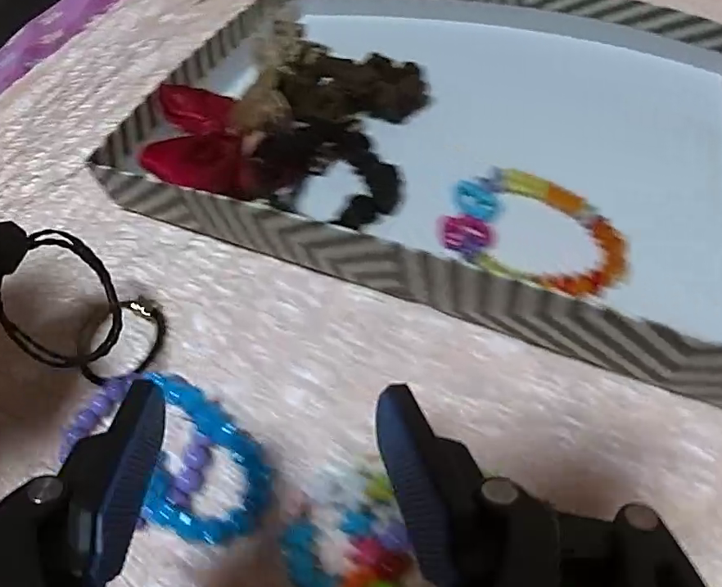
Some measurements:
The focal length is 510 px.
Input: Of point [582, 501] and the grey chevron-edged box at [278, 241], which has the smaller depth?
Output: point [582, 501]
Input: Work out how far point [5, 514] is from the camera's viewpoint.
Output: 59 millimeters
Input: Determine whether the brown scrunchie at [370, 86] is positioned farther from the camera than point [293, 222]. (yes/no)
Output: yes
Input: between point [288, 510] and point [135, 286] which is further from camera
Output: point [135, 286]
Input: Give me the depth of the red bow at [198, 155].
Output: 225 millimeters
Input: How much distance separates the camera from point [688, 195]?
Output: 196 millimeters
